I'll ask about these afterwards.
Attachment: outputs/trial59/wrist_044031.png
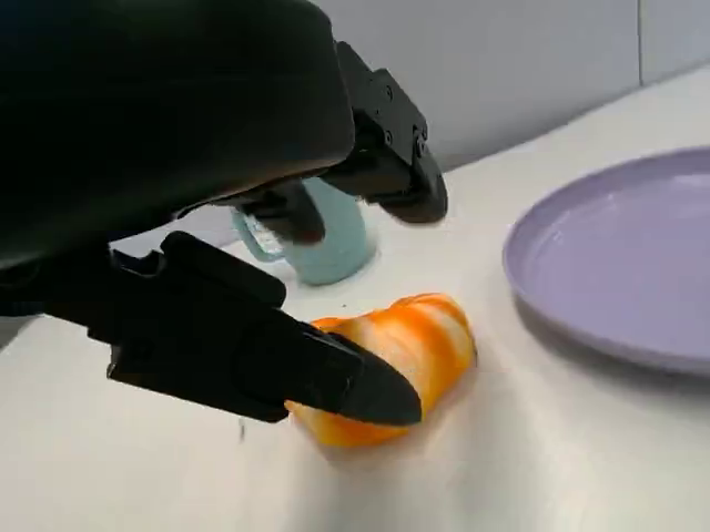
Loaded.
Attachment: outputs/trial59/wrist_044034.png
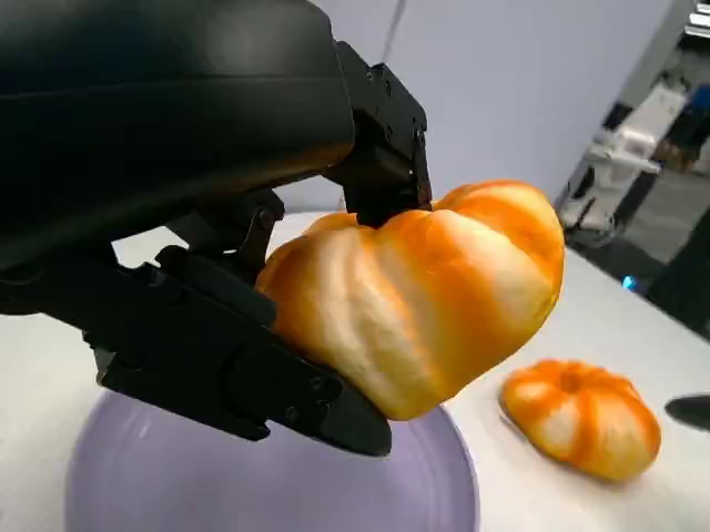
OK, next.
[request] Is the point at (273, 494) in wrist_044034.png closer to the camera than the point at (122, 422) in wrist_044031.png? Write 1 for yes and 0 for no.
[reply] 1
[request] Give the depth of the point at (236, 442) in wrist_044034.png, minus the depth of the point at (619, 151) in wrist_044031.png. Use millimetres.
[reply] -142
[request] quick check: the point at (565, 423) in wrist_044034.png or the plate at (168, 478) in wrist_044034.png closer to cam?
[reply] plate at (168, 478) in wrist_044034.png
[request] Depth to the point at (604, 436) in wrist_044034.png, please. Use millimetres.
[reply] 264
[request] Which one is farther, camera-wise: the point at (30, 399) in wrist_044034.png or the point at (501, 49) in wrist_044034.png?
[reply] point at (501, 49) in wrist_044034.png
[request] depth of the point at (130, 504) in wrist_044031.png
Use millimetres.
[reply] 233
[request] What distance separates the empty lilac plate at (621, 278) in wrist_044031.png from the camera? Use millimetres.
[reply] 230
